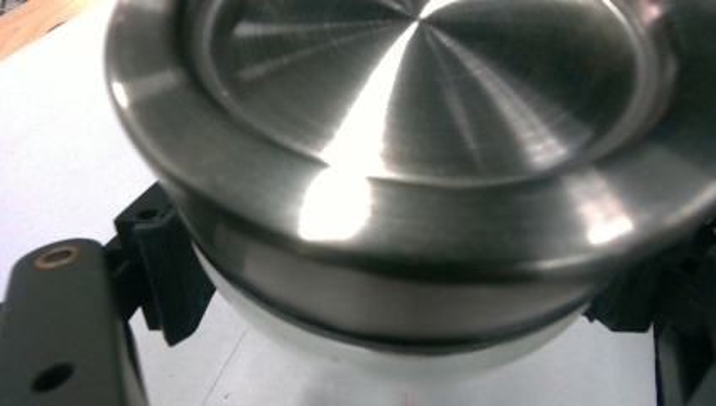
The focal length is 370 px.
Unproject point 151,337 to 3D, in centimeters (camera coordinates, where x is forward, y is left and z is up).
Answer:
(18.7, 10.6, -6.9)

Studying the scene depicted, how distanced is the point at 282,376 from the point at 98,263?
13.2 centimetres

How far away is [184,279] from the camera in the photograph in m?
0.081

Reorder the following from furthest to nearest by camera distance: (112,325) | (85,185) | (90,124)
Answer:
(90,124), (85,185), (112,325)

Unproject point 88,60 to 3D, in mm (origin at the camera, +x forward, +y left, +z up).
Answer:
(303, 225, 119)

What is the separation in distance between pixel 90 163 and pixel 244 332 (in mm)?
164

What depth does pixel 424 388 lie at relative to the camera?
177mm

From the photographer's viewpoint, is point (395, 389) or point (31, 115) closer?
point (395, 389)

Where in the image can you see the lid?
(406, 127)

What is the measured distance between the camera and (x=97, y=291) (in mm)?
63

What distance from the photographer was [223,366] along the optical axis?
180mm

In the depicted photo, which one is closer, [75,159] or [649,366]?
[649,366]

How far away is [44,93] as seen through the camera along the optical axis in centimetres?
28.0

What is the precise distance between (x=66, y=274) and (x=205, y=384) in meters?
0.134

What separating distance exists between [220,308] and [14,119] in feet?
0.730

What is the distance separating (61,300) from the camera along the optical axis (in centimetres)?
6.0

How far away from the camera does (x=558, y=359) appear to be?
18.7 cm

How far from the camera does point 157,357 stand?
0.182m
